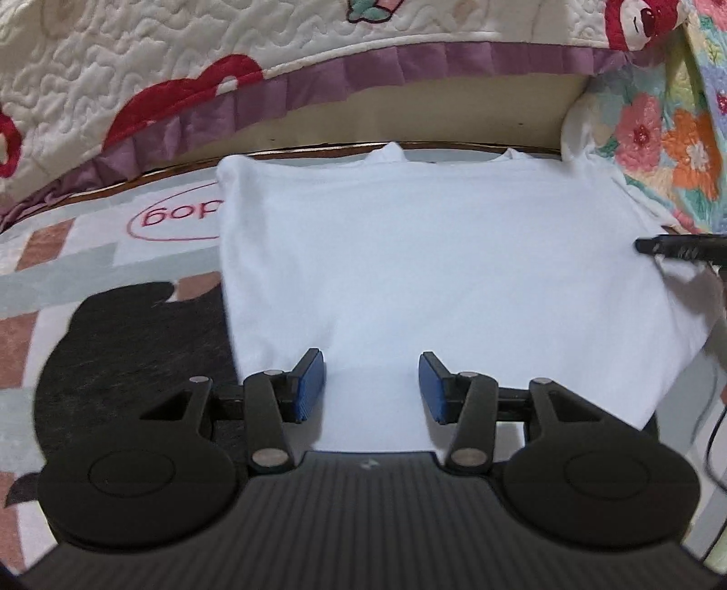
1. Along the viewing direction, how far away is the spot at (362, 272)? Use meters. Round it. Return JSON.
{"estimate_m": 0.21}
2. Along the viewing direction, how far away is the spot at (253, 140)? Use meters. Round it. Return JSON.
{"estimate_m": 0.34}
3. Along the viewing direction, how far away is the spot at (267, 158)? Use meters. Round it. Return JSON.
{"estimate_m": 0.34}
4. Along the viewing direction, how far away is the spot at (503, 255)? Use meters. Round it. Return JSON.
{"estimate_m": 0.25}
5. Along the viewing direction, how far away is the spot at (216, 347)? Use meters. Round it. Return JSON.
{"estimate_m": 0.18}
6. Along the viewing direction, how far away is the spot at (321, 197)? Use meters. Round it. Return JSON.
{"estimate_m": 0.26}
